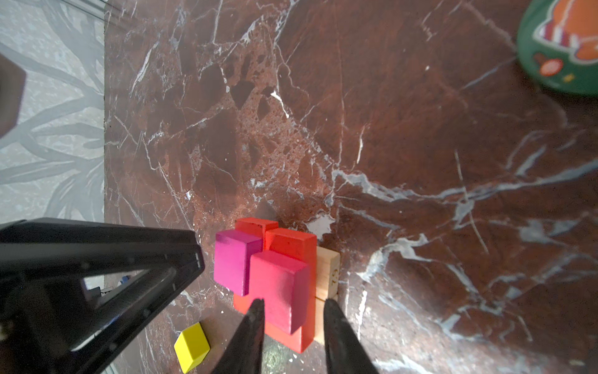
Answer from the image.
### How far would my fingertips travel in a straight line to get to the pinker cube at (277, 284)?
about 1.4 cm

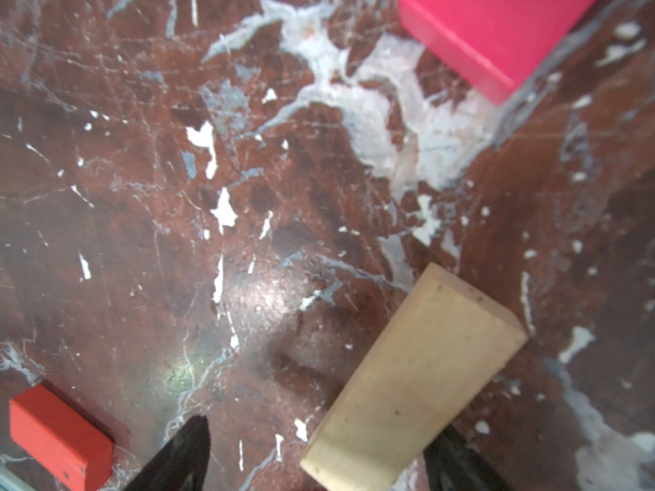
### How far would my fingertips travel in a straight line to get to the tan bar at (413, 387)?
about 3.7 cm

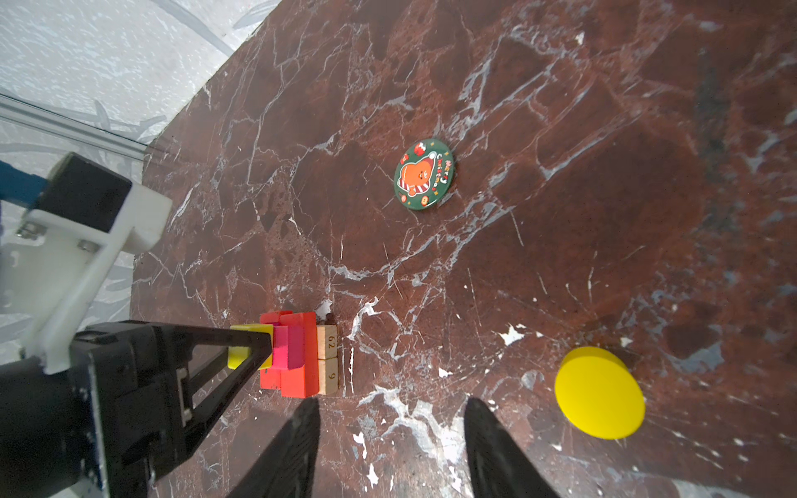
### How far would my fingertips travel in a straight line to get to the round green badge at (424, 174)?
about 15.0 cm

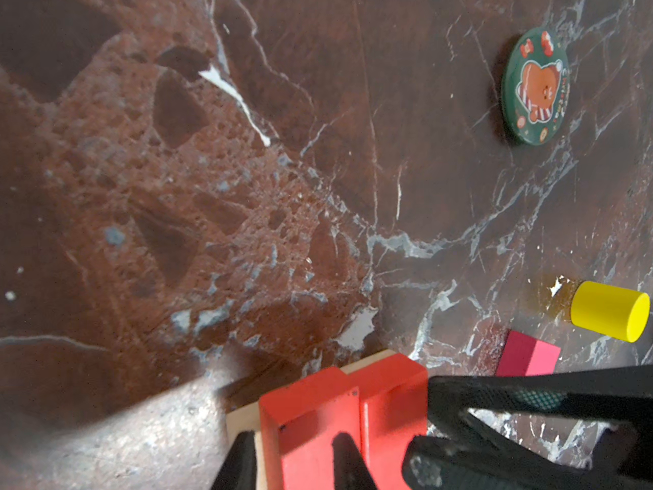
### How far would my fingertips travel in a straight line to get to the green badge at (535, 86)?
about 18.0 cm

